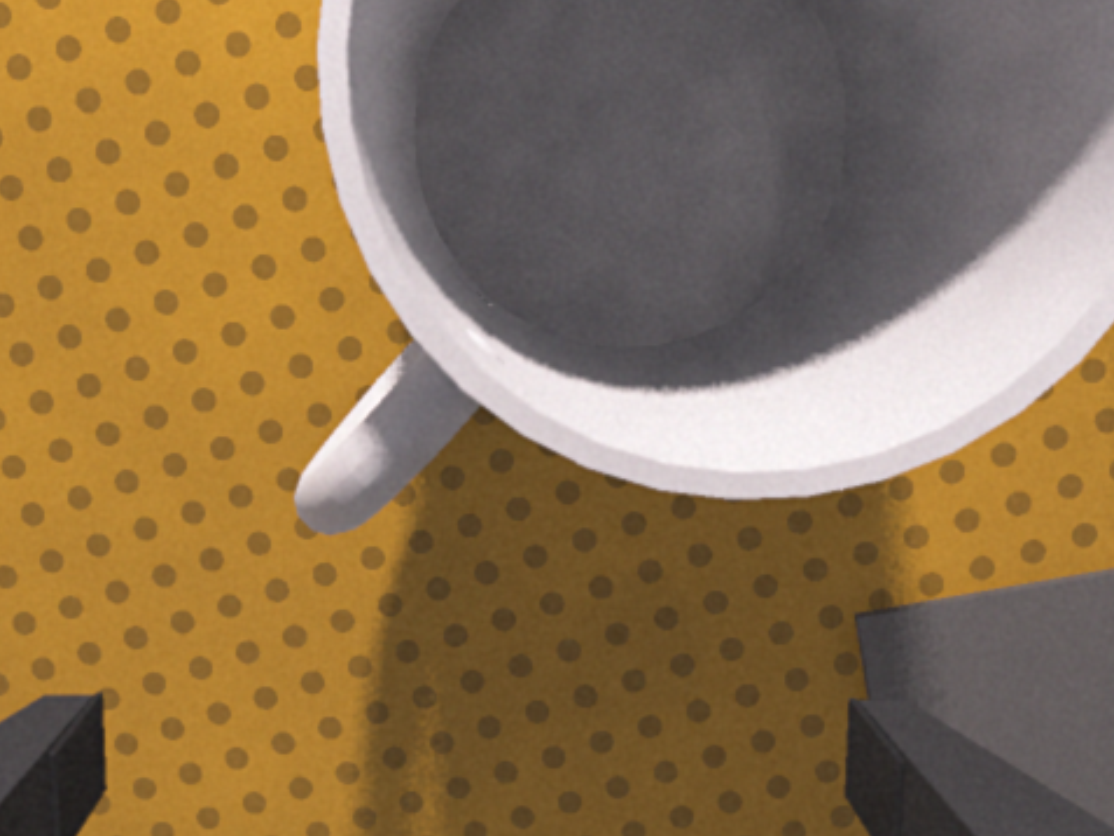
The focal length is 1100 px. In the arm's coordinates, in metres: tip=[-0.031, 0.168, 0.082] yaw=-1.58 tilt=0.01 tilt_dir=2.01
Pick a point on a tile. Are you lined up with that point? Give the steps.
Tile: pixel (1052, 690)
Going straight down, the gripper lands at: (479, 516)
Offset right in the image ≈ 0.120 m
Offset up in the image ≈ -0.035 m
Image right, in the arm's axes = (cos(yaw), sin(yaw)) = (cos(-1.58), sin(-1.58)) = (-0.009, -1.000)
Image up, in the arm's axes = (-sin(yaw), cos(yaw)) = (1.000, -0.009)
Move = offset right × image right + offset up × image up = 0.120 × (-0.009, -1.000) + (-0.035) × (1.000, -0.009) = (-0.036, -0.120) m
Goal = tip + move = (-0.031, 0.168) + (-0.036, -0.120) = (-0.067, 0.048) m
Distance to move = √((-0.036)² + (-0.120)²) = 0.125 m
Lined up (within 0.02 m)? 0.125 ≥ 0.02, so no
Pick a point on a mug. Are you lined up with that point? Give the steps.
Mug: pixel (750, 117)
Going straight down, the gripper lands at: (479, 516)
Offset right in the image ≈ 0.053 m
Offset up in the image ≈ 0.083 m
Image right, in the arm's axes = (cos(yaw), sin(yaw)) = (cos(-1.58), sin(-1.58)) = (-0.009, -1.000)
Image up, in the arm's axes = (-sin(yaw), cos(yaw)) = (1.000, -0.009)
Move = offset right × image right + offset up × image up = 0.053 × (-0.009, -1.000) + 0.083 × (1.000, -0.009) = (0.083, -0.054) m
Goal = tip + move = (-0.031, 0.168) + (0.083, -0.054) = (0.052, 0.114) m
Distance to move = √(0.083² + (-0.054)²) = 0.099 m
Lined up (within 0.02 m)? 0.099 ≥ 0.02, so no
